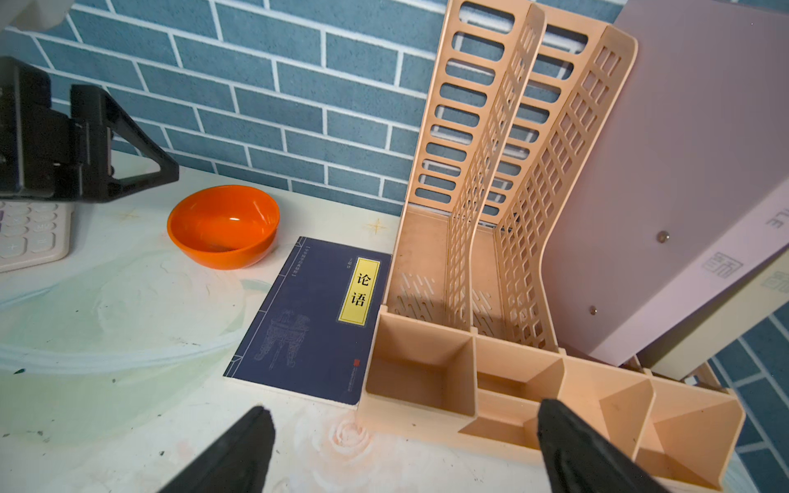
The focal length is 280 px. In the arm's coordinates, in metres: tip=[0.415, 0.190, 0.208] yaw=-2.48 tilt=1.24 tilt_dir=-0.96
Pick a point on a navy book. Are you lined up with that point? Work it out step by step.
Navy book: pixel (302, 351)
Where the gripper would land if lowered vertically: (362, 490)
Offset right in the picture: about -0.073 m
Offset up in the picture: about 0.103 m
Picture right, in the arm's axes = (cos(yaw), sin(yaw)) = (cos(-2.48), sin(-2.48)) = (-0.789, -0.614)
Picture up, in the arm's axes = (-sin(yaw), cos(yaw)) = (0.614, -0.789)
Move = offset right * picture right + offset up * picture up = -0.073 * (-0.789, -0.614) + 0.103 * (0.614, -0.789) = (0.121, -0.036) m
Target = tip + move = (0.415, 0.190) + (0.121, -0.036) = (0.536, 0.154) m
Length of the move = sqrt(0.121^2 + (-0.036)^2) = 0.126 m
Lined up (within 0.02 m)? 0.126 >= 0.02, so no
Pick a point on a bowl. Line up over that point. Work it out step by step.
Bowl: pixel (223, 223)
Where the gripper would land if lowered vertically: (362, 490)
Offset right in the picture: about -0.201 m
Offset up in the picture: about 0.236 m
Picture right, in the arm's axes = (cos(yaw), sin(yaw)) = (cos(-2.48), sin(-2.48)) = (-0.789, -0.614)
Picture up, in the arm's axes = (-sin(yaw), cos(yaw)) = (0.614, -0.789)
Move = offset right * picture right + offset up * picture up = -0.201 * (-0.789, -0.614) + 0.236 * (0.614, -0.789) = (0.303, -0.063) m
Target = tip + move = (0.415, 0.190) + (0.303, -0.063) = (0.718, 0.127) m
Length of the move = sqrt(0.303^2 + (-0.063)^2) = 0.309 m
Lined up before moving (within 0.02 m)? 0.309 >= 0.02, so no
